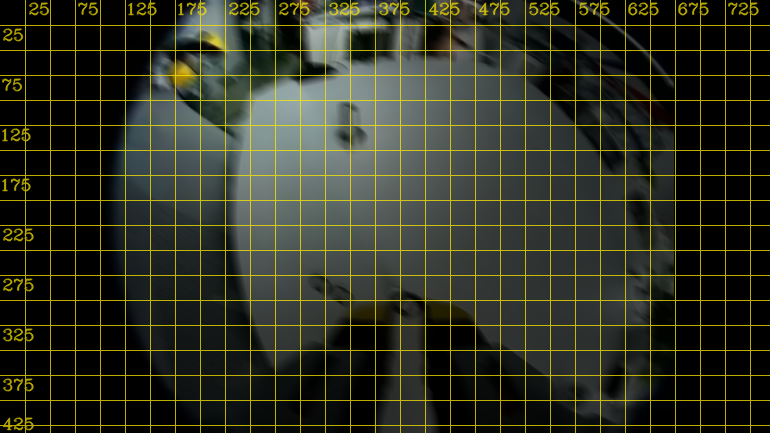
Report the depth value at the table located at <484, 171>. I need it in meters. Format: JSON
{"result_m": 0.270}

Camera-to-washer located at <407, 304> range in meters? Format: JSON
{"result_m": 0.121}

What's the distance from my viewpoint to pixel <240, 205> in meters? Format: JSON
{"result_m": 0.201}

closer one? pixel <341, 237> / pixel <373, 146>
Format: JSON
{"result": "pixel <341, 237>"}

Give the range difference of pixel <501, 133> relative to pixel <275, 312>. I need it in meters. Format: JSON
{"result_m": 0.171}

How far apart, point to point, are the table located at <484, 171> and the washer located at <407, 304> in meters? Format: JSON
{"result_m": 0.235}

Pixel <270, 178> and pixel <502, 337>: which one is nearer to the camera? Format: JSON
{"result": "pixel <502, 337>"}

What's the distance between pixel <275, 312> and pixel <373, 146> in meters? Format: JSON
{"result_m": 0.253}

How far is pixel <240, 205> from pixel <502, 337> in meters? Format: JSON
{"result_m": 0.386}

